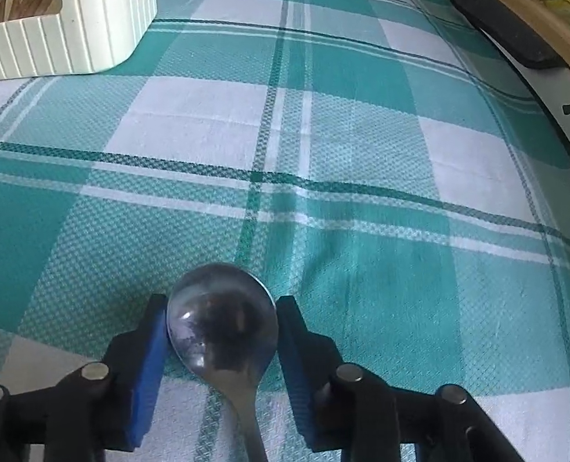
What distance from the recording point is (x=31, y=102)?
0.174m

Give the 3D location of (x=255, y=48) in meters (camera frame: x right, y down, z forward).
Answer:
(-0.018, -0.133, 0.237)

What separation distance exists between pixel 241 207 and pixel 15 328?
0.356ft

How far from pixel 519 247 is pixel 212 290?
0.555ft

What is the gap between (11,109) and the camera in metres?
0.168

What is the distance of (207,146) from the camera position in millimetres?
172

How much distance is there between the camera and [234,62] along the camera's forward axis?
0.729ft

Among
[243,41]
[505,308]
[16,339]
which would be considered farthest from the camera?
[243,41]

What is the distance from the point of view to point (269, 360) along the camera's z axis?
11.0 cm

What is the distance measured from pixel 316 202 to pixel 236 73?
11.1 centimetres

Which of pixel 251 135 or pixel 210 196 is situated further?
pixel 251 135

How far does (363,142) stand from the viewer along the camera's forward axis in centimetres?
19.4

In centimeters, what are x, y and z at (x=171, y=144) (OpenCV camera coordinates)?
(-5.7, -4.4, 17.0)

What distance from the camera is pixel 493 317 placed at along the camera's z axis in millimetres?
143

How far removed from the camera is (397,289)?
14.4 cm

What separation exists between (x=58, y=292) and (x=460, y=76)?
33.4cm

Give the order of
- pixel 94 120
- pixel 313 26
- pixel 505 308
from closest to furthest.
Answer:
1. pixel 505 308
2. pixel 94 120
3. pixel 313 26

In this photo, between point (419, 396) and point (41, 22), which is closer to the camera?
point (419, 396)

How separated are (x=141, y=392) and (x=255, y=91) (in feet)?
0.598

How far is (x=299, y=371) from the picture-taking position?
8.5cm

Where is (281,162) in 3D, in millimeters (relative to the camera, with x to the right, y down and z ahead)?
(-2, -34, 174)

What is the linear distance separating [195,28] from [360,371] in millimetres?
273

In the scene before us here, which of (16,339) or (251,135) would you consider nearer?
(16,339)
